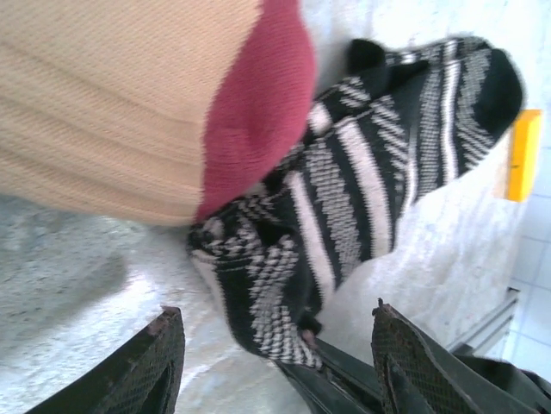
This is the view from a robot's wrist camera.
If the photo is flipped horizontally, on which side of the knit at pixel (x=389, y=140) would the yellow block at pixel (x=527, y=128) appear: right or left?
Left.

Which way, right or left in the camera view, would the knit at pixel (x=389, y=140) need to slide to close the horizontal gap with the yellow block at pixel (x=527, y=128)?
Right.

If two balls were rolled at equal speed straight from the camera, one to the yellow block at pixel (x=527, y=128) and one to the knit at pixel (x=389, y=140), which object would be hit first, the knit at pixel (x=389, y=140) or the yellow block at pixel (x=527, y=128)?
The knit.

